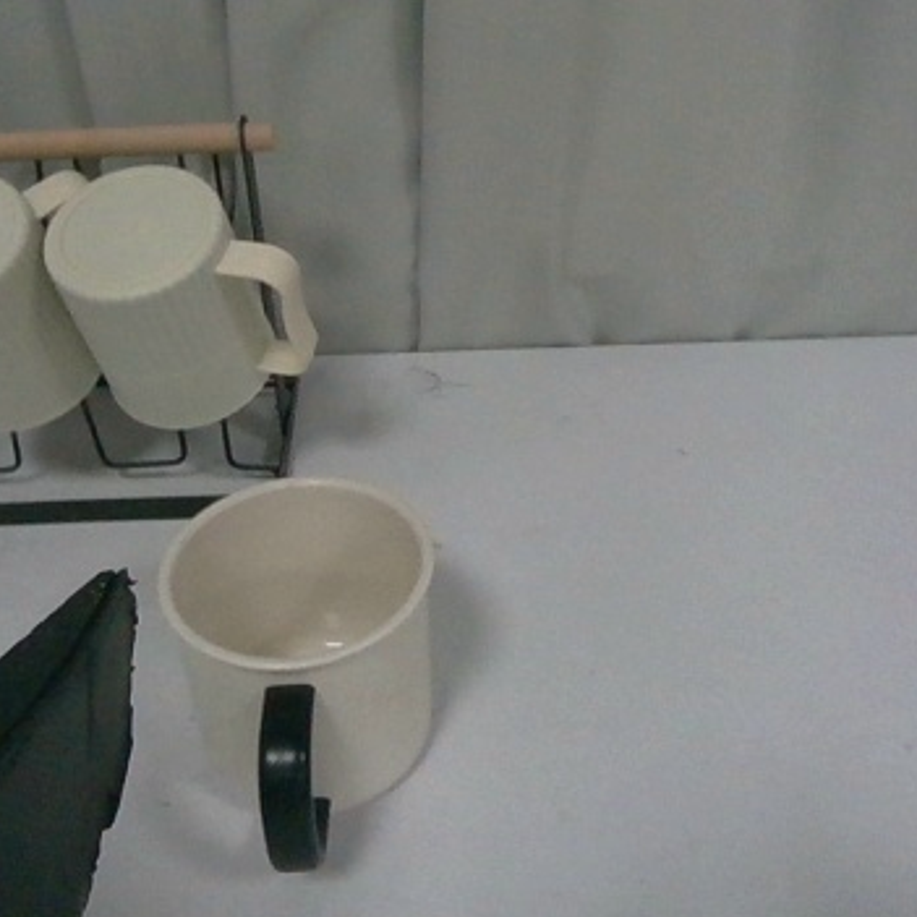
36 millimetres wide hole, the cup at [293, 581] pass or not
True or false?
False
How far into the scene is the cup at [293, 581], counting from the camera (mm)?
408 millimetres
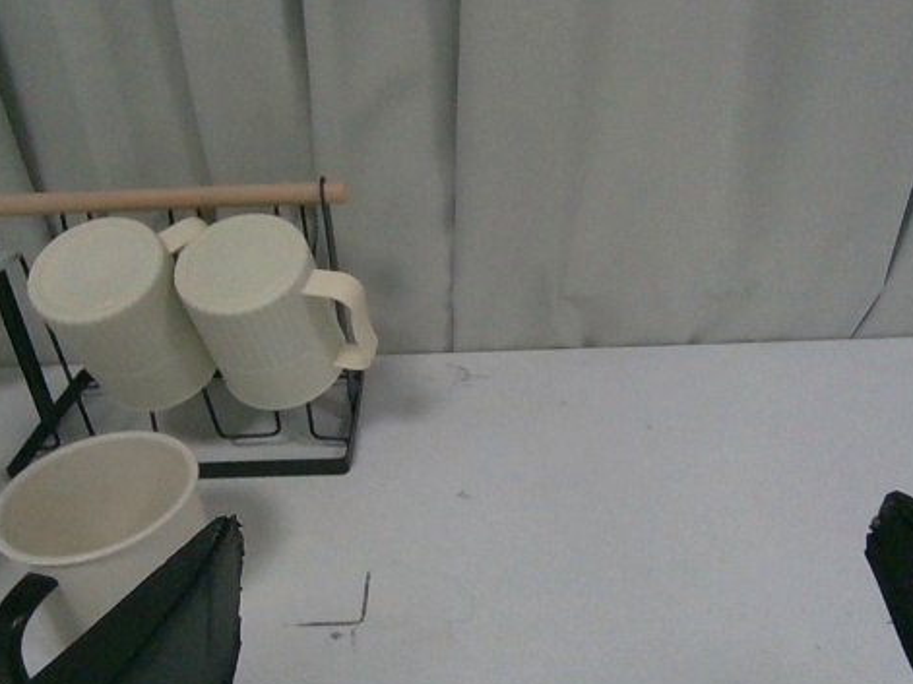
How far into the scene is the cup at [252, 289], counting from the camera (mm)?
412 millimetres
